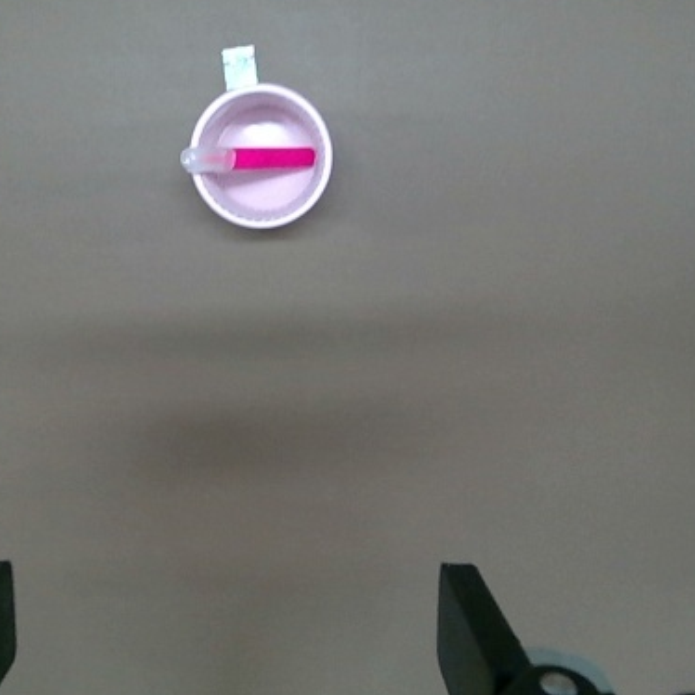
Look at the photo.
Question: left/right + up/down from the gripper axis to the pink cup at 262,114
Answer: 0.1 cm right and 17.0 cm up

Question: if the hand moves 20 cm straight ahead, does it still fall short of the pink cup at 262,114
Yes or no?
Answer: yes

